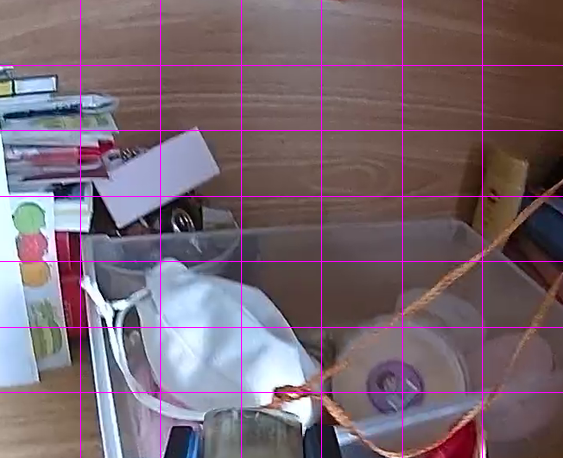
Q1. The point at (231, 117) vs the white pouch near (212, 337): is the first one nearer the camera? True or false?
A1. False.

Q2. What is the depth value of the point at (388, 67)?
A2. The picture puts the point at (388, 67) at a depth of 42.1 cm.

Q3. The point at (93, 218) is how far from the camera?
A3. The picture puts the point at (93, 218) at a depth of 31.4 cm.

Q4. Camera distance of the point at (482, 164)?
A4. The point at (482, 164) sits 50.1 cm from the camera.

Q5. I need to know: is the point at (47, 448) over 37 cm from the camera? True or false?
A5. False.

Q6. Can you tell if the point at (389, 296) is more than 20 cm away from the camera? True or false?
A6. True.

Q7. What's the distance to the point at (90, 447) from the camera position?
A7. As far as I can tell, the point at (90, 447) is 24.2 cm from the camera.

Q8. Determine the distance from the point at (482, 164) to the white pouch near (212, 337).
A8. The vector from the point at (482, 164) to the white pouch near (212, 337) has a length of 39.0 cm.

